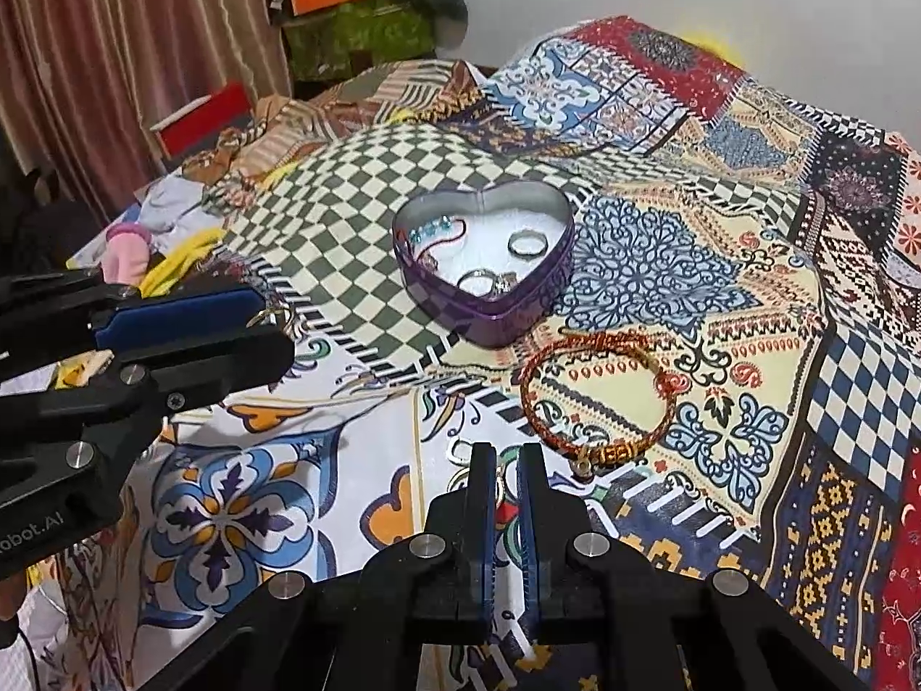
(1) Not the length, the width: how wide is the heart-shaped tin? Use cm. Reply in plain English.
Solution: Somewhere near 8.9 cm.
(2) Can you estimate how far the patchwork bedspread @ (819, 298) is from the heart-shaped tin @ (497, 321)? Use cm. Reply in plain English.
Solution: ~18.8 cm
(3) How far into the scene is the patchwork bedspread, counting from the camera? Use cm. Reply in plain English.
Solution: The depth is 21.0 cm.
